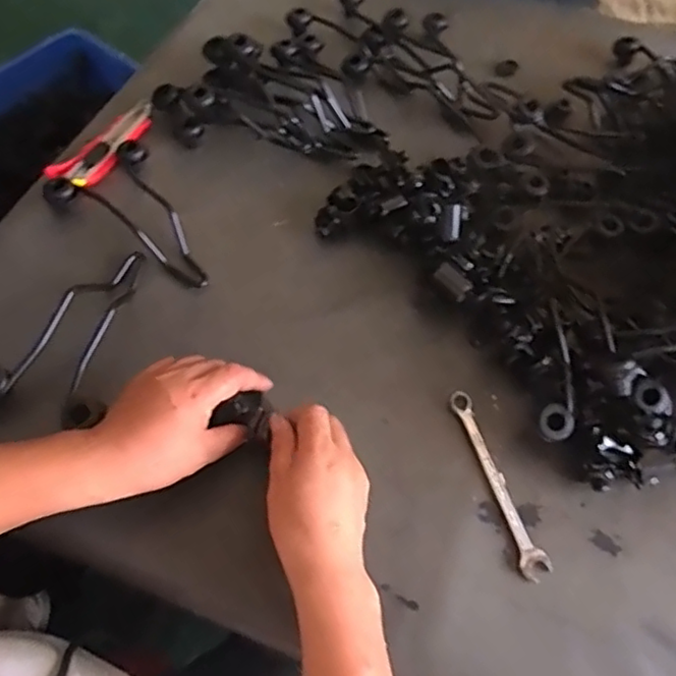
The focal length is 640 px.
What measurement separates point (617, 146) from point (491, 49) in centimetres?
26.3

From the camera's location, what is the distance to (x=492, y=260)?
64.8 centimetres

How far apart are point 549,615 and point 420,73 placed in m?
0.609

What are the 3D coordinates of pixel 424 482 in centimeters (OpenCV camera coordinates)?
(7.3, 12.3, 55.0)

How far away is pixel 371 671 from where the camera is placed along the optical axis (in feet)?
1.359

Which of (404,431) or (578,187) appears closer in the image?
(404,431)

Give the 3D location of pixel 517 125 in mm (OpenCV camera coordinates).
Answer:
(212, -251, 751)

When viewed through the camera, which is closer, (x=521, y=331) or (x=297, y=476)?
(x=297, y=476)

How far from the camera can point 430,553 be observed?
52.4 centimetres

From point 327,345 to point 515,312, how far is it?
184 mm

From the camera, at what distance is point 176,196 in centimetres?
69.8

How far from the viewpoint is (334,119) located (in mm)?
737

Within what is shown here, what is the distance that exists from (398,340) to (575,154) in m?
0.321

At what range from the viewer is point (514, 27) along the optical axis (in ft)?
2.898

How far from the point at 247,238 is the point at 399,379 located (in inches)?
8.86

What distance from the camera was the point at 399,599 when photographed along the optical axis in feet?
1.647

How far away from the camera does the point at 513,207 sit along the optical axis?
68.4 cm

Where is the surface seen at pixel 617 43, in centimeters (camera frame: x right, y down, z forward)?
(37.1, -39.2, 84.5)

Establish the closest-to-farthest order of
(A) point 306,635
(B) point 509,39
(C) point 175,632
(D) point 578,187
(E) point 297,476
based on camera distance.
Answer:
(A) point 306,635 < (E) point 297,476 < (D) point 578,187 < (B) point 509,39 < (C) point 175,632

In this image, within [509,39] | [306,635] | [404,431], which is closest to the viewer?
[306,635]

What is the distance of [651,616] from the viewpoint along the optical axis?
1.693ft

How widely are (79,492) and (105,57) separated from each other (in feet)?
4.373
